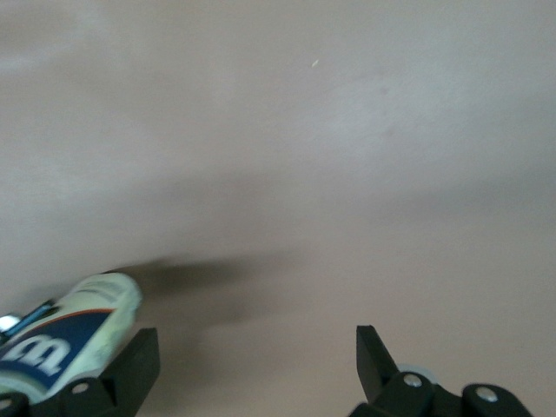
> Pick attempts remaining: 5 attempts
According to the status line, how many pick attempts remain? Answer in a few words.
5 attempts
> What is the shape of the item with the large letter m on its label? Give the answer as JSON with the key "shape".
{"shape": "cylinder"}
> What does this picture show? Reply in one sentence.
A pale container with a dark blue label lies on a plain, light greyish-beige surface at the lower left, with black gripper fingers at the bottom of the view.
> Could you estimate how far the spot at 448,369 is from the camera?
434 millimeters
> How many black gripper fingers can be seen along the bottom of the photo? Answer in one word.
Two
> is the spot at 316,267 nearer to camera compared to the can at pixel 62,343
No
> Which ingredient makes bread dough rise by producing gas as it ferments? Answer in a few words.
Yeast
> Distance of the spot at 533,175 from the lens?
394 millimeters
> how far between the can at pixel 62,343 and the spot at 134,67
281 millimeters
